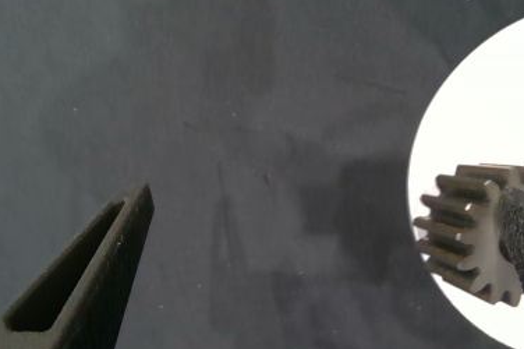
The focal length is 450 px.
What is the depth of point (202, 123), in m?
0.195
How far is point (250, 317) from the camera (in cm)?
19.9
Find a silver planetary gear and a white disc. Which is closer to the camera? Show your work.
Silver planetary gear: at (460, 243), depth ~ 12.6 cm
White disc: at (519, 91), depth ~ 17.1 cm
Comparison: 12.6 < 17.1
Closer: silver planetary gear
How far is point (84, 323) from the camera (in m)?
0.082
